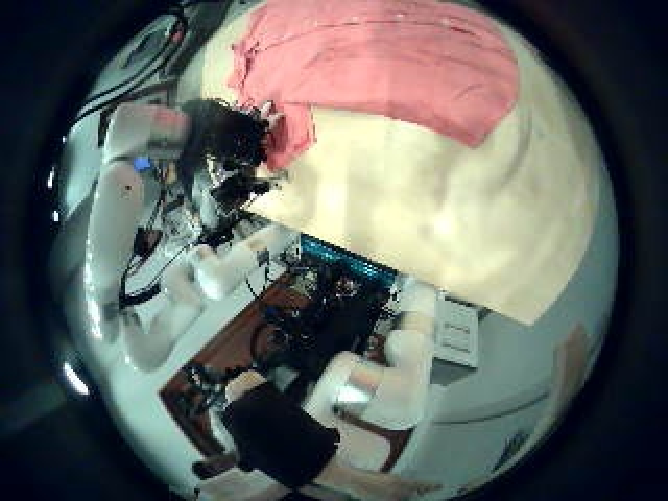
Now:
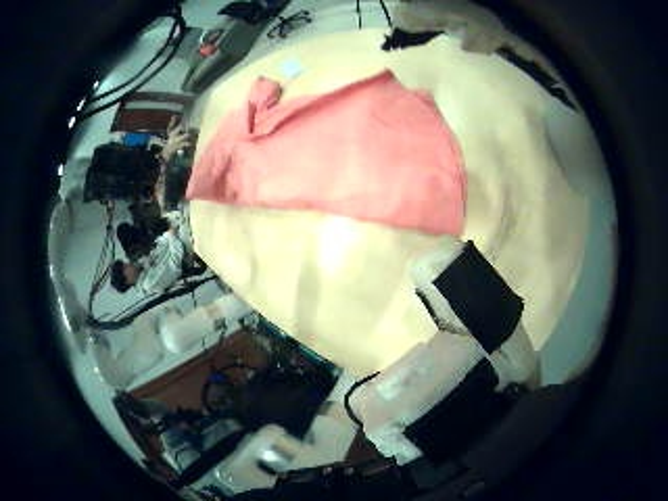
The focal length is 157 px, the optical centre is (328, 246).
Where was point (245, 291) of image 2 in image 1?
[285, 216]
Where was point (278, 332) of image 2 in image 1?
[325, 257]
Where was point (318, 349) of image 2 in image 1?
[379, 256]
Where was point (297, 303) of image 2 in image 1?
[353, 202]
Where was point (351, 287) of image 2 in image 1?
[419, 162]
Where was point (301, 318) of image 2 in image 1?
[359, 220]
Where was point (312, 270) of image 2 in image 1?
[370, 154]
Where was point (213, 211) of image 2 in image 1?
hidden
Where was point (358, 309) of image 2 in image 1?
[428, 189]
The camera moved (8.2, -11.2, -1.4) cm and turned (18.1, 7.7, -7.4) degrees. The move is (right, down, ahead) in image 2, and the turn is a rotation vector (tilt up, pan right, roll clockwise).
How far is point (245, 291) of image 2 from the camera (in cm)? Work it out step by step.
Match in image 1: (285, 216)
Lens distortion: too large to triangulate
Estimated depth ≈ 44.2 cm
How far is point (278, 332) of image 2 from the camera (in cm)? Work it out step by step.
Match in image 1: (325, 257)
Lens distortion: too large to triangulate
Estimated depth ≈ 48.5 cm
